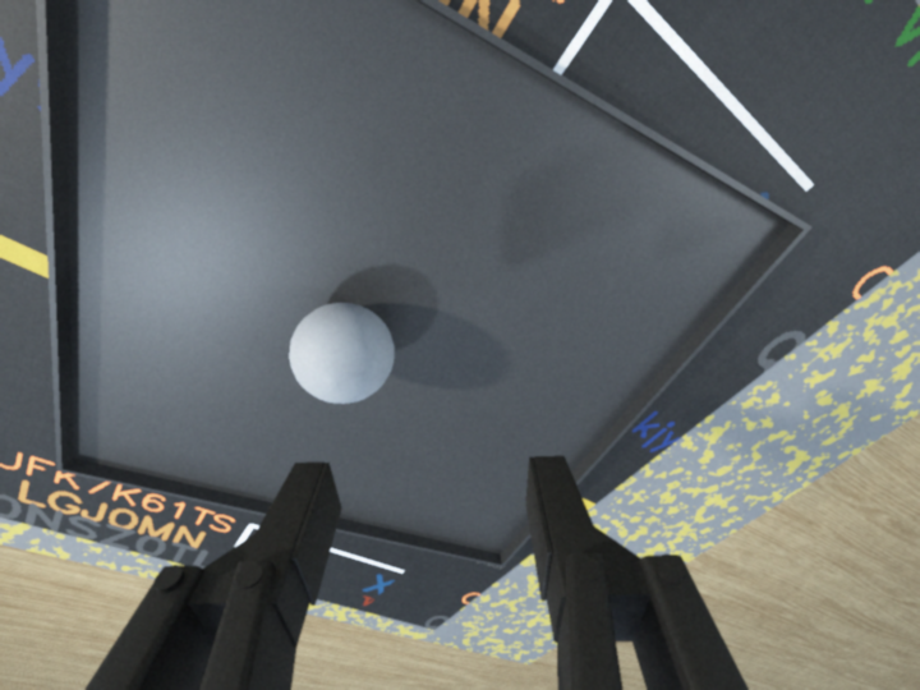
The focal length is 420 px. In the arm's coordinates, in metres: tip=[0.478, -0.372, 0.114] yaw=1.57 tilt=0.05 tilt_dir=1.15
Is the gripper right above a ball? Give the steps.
Ball: pixel (341, 353)
Going straight down, the gripper lands at: (432, 317)
Error right in the picture: about -0.032 m
Error up in the picture: about 0.007 m (as if seen from straight overhead; perspective puts the point's pixel below the landing spot)
Picture right, in the arm's axes = (cos(yaw), sin(yaw)) = (cos(1.57), sin(1.57)) = (0.001, 1.000)
Picture up, in the arm's axes = (-sin(yaw), cos(yaw)) = (-1.000, 0.001)
Move = error right * picture right + error up * picture up = -0.032 * (0.001, 1.000) + 0.007 * (-1.000, 0.001) = (-0.007, -0.032) m
New position = tip + move = (0.478, -0.372) + (-0.007, -0.032) = (0.471, -0.404) m
Distance to move = sqrt((-0.007)^2 + (-0.032)^2) = 0.033 m
Lined up (within 0.02 m)? 0.033 >= 0.02, so no
